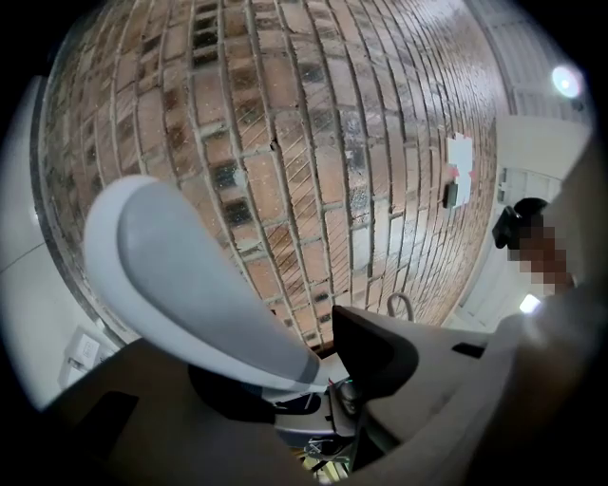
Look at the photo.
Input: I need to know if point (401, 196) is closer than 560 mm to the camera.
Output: Yes
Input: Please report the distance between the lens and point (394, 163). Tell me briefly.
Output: Roughly 276 mm.
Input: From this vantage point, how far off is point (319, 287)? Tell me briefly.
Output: Roughly 349 mm from the viewpoint.
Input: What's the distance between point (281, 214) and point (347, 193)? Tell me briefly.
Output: Just about 136 mm.
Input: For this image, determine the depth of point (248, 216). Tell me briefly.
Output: Roughly 240 mm.
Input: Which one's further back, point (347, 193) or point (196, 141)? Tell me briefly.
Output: Point (347, 193) is further away.
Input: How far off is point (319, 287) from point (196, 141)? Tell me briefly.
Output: I'd say 390 mm.
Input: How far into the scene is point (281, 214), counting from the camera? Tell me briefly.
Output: 255 mm.
